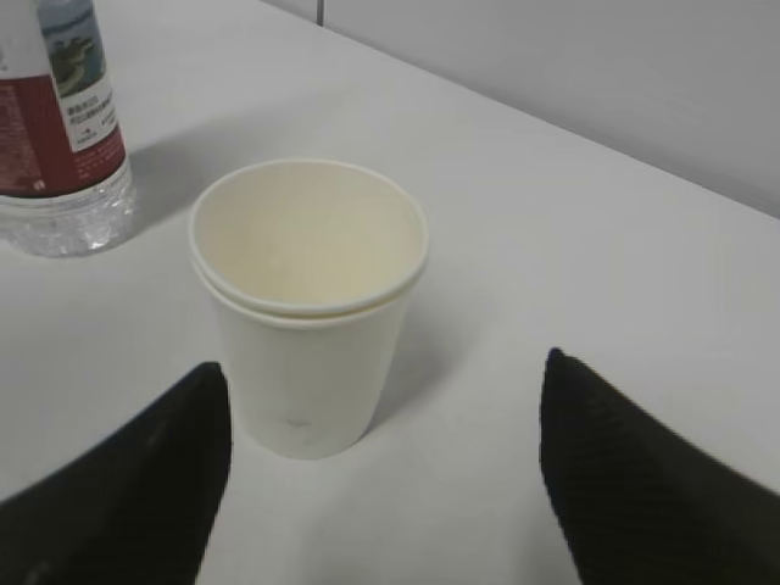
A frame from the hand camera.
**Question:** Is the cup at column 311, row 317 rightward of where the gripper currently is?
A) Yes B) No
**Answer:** B

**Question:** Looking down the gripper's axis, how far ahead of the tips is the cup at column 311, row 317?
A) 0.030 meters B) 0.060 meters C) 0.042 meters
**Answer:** C

